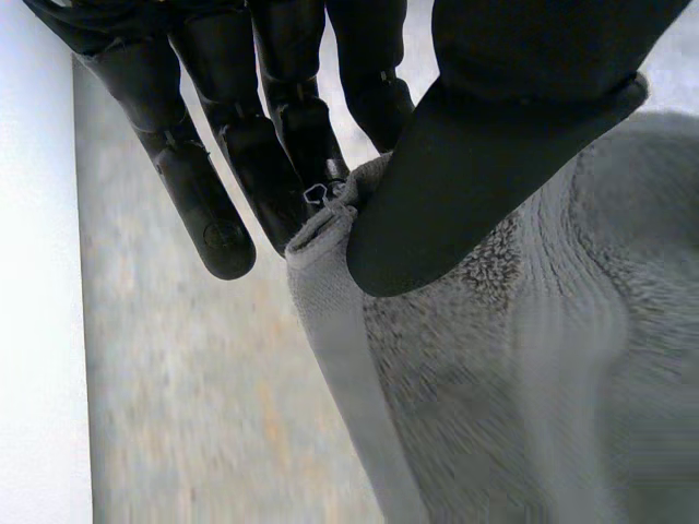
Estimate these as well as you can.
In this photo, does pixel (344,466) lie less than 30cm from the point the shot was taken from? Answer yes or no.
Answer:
no
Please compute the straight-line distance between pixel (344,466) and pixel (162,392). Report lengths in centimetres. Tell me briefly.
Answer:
Somewhere around 24.6cm.
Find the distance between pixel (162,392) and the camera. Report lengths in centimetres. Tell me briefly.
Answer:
That's 53.9cm.
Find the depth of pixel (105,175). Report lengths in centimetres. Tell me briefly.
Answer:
About 61.4cm from the camera.
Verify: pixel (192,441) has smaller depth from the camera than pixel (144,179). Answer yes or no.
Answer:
yes
